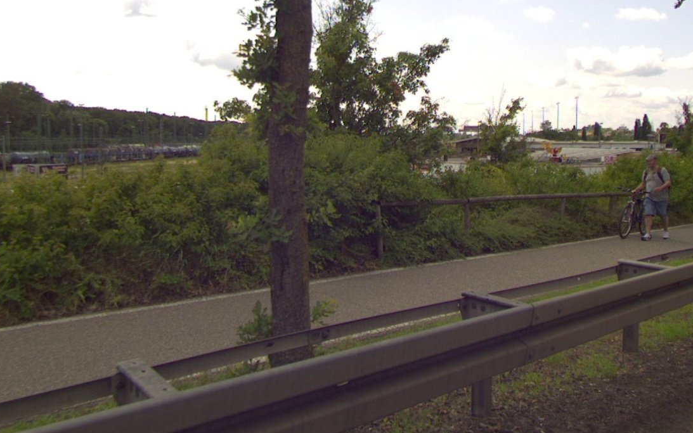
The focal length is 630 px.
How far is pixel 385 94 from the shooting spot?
12483 mm

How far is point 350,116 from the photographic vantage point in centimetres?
1126

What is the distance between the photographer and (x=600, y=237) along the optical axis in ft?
40.5

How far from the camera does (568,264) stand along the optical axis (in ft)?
30.0

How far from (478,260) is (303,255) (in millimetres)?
2862

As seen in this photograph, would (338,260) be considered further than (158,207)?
Yes

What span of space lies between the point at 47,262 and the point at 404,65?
22.8ft

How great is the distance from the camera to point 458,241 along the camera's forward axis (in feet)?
30.4

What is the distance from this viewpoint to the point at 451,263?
875 centimetres

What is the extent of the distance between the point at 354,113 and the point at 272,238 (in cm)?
431

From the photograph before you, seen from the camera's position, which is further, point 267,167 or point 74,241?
point 267,167

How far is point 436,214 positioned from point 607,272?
240cm

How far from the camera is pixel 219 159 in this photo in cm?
775

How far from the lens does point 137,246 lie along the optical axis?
6302mm

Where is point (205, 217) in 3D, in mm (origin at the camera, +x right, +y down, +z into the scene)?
(-1535, 13, 6810)

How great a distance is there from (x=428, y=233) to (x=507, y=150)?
14.0m

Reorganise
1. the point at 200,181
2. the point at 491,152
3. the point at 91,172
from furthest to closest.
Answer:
1. the point at 491,152
2. the point at 91,172
3. the point at 200,181

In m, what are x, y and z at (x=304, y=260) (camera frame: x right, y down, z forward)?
(-0.51, 0.51, 7.72)

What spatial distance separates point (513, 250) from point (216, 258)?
5331 mm

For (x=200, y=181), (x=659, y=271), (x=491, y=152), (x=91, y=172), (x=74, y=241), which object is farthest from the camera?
(x=491, y=152)

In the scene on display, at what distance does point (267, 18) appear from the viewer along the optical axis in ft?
11.0

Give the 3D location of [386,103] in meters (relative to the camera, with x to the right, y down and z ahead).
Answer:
(0.79, -2.14, 12.23)
